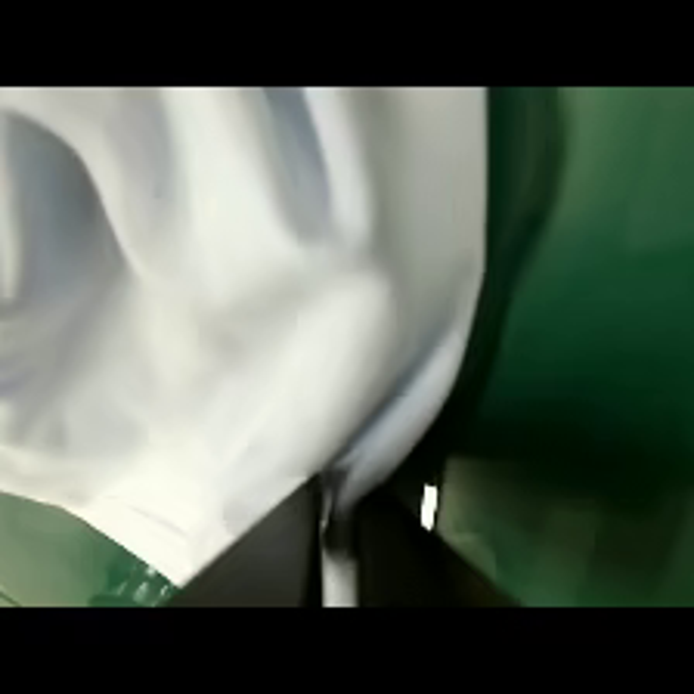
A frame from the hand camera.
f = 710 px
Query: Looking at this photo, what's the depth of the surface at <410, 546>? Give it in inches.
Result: 4.8 in
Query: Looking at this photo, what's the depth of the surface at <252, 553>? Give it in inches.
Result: 4.8 in
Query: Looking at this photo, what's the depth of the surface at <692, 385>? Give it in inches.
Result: 4.8 in
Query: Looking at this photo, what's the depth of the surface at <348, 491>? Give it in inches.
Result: 6.0 in
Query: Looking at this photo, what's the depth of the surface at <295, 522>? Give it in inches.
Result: 5.3 in
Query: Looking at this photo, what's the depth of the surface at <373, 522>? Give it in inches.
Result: 5.4 in
